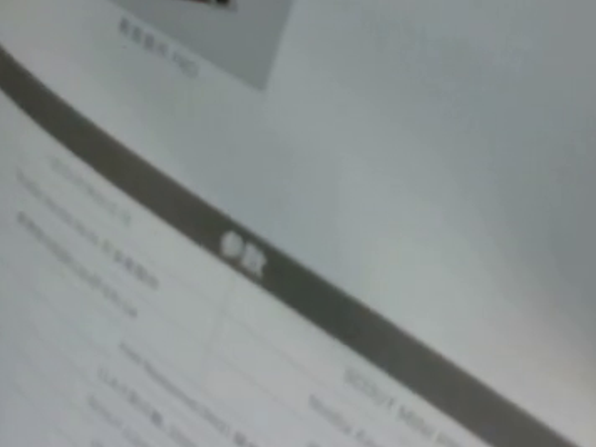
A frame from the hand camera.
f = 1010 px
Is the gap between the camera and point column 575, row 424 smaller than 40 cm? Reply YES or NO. YES
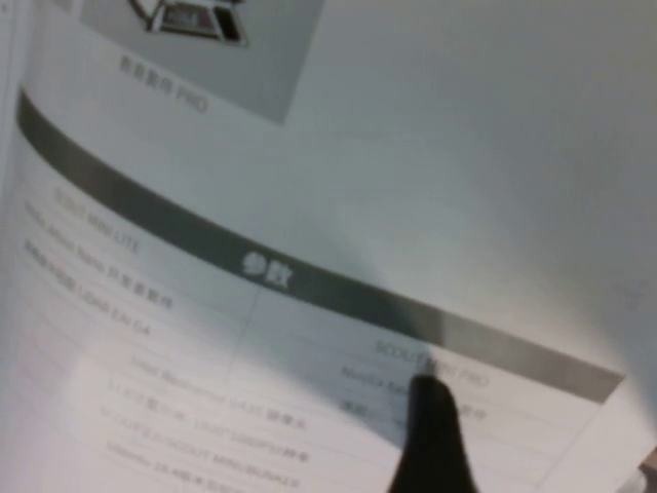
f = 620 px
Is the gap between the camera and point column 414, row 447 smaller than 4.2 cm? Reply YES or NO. NO
